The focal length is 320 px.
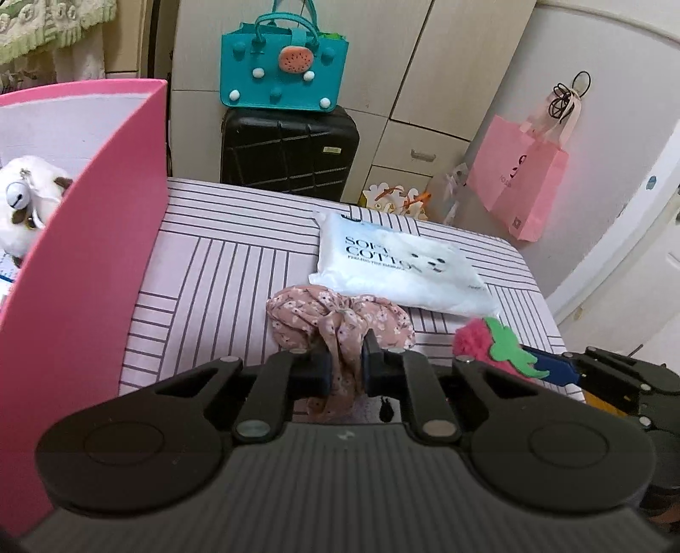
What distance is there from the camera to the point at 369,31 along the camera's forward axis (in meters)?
0.740

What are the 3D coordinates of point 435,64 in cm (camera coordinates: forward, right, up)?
(83.1, 29.1, 62.4)

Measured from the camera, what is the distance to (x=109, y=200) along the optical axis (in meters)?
0.121

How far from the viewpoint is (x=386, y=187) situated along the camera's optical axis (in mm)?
1179

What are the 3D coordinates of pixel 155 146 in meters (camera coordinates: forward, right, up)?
(0.178, -0.128, 0.079)

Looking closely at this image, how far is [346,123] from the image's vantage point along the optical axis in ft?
2.577

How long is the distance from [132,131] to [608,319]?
3.552ft

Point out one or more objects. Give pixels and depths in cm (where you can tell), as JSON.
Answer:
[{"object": "black suitcase", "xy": [289, 158], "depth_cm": 77.7}, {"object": "teal bag", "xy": [281, 72], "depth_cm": 65.2}, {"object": "pink box", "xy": [85, 264], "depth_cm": 10.2}, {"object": "pink paper bag", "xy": [519, 187], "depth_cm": 73.6}, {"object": "white plush toy", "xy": [26, 204]}, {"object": "pink floral cloth scrunchie", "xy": [340, 319], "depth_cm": 13.9}]

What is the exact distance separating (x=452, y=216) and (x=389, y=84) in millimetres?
514

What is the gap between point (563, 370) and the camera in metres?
0.153

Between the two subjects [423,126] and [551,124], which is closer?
[551,124]

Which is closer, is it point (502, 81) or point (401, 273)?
point (401, 273)

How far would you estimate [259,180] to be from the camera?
0.809 meters

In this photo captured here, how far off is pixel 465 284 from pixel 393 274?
61 mm

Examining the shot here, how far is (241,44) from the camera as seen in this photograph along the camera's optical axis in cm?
56.9

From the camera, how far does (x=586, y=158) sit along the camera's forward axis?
0.580 m

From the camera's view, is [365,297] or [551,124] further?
[551,124]

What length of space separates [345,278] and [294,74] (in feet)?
2.147
